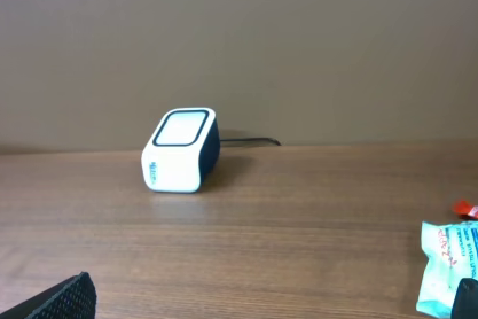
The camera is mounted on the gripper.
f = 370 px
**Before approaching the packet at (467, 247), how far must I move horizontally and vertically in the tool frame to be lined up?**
17.3cm right, 14.1cm down

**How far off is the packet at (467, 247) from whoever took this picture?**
About 33.4cm

